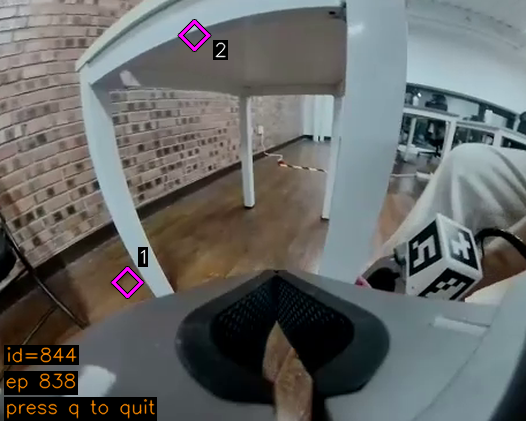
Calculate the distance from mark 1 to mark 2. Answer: Approx. 88.0 centimetres
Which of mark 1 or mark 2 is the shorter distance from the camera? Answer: Mark 2
